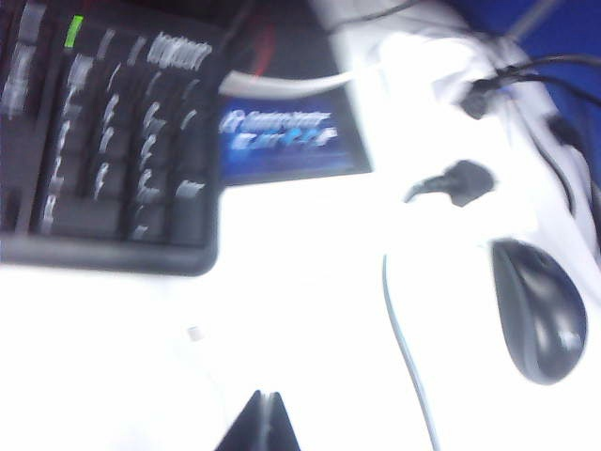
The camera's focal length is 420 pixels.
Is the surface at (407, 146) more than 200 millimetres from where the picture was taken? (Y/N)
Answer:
Y
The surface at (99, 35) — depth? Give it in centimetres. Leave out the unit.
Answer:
23.0
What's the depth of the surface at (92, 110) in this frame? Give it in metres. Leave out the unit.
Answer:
0.214
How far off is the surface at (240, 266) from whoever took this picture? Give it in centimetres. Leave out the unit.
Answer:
25.7
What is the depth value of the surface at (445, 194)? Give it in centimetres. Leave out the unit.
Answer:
30.9
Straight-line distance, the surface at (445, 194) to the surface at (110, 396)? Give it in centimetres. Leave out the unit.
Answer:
24.4
